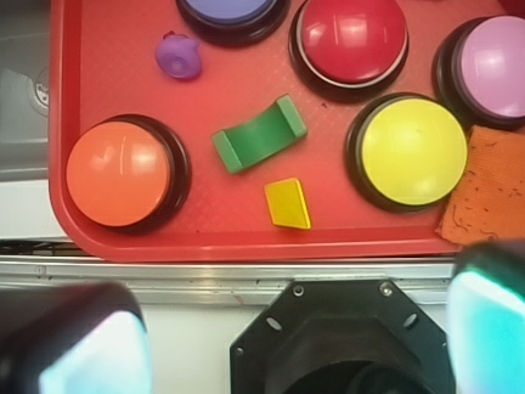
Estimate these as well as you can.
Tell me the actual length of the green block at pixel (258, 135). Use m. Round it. Around 0.06 m.
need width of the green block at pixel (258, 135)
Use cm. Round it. Around 3 cm.
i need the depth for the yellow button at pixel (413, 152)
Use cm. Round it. Around 26 cm.
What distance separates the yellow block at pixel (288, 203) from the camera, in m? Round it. Around 0.26 m.
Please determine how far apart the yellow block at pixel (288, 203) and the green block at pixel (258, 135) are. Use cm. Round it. Around 6 cm.
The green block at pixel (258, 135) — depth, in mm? Around 288 mm.
